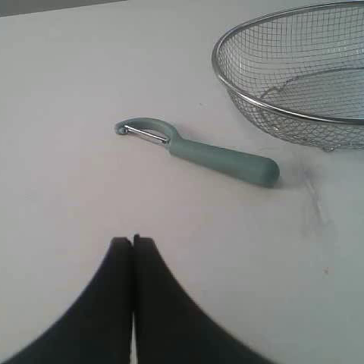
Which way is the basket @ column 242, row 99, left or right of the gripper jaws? Right
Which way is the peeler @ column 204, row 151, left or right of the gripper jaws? Right
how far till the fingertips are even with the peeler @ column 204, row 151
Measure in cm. 20.7 cm
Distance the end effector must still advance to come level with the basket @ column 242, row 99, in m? 0.248 m
